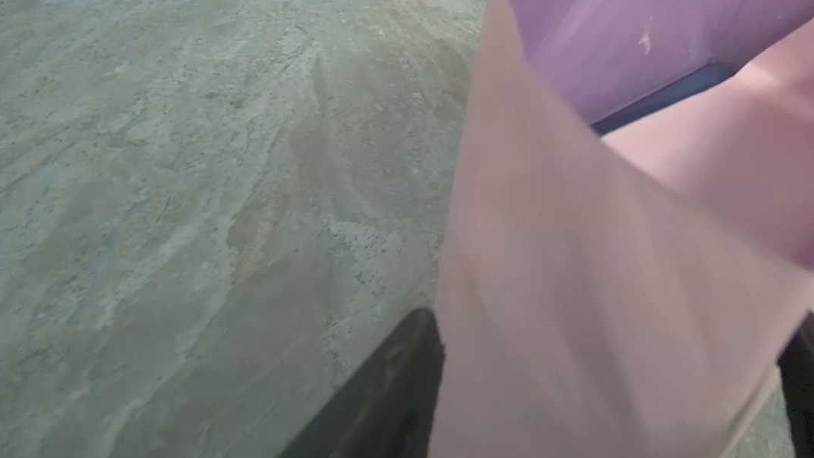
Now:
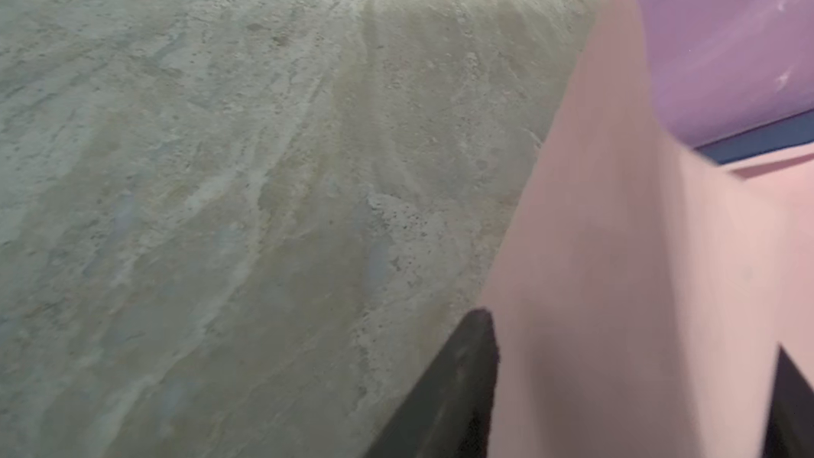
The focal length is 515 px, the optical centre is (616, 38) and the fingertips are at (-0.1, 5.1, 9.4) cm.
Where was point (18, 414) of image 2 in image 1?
[17, 446]
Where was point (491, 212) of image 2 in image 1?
[445, 224]
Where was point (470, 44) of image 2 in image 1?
[415, 86]
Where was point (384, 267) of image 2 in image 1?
[349, 283]
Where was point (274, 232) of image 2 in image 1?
[244, 265]
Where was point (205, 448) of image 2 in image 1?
[194, 453]
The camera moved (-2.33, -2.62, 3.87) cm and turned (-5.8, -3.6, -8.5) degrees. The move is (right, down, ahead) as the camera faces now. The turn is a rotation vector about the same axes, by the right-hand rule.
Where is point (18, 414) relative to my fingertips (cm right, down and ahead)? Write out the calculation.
In image 1: (17, 446)
Lens distortion: small
Corrected for the turn = (17, 446) rotated by (5.8, 3.6, 8.5) degrees = (77, 268)
Parallax in y = 268 - 414 = -146 px
Pixels from centre = 268 - 38 = 230 px
Depth = (focal length × move down - pixels from centre × move ahead) / parallax = (515 × (-2.62) - 230 × 3.87) / (-146) = (-1349.3 - 890.1) / (-146) = -2239.4 / (-146) = 15.3 cm
Right of the camera ≈ -17.8 cm
Down from the camera ≈ 10.5 cm
From the fingertips = (right, down, depth) - fingertips = (-17.8, 10.5, 15.3) - (-0.1, 5.1, 9.4) = (-17.7, 5.4, 5.9) cm
Between the fingers? no
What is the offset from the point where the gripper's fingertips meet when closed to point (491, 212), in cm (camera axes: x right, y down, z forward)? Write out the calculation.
In image 1: (445, 224)
Lens distortion: small
Corrected for the turn = (445, 224) rotated by (5.8, 3.6, 8.5) degrees = (464, 141)
Parallax in y = 141 - 212 = -71 px
Pixels from centre = 141 - 38 = 103 px
Depth = (focal length × move down - pixels from centre × move ahead) / parallax = (515 × (-2.62) - 103 × 3.87) / (-71) = (-1349.3 - 398.61) / (-71) = -1747.91 / (-71) = 24.6 cm
Right of the camera ≈ -6.0 cm
Down from the camera ≈ 7.7 cm
From the fingertips = (right, down, depth) - fingertips = (-6.0, 7.7, 24.6) - (-0.1, 5.1, 9.4) = (-5.9, 2.6, 15.2) cm
Between the fingers? no
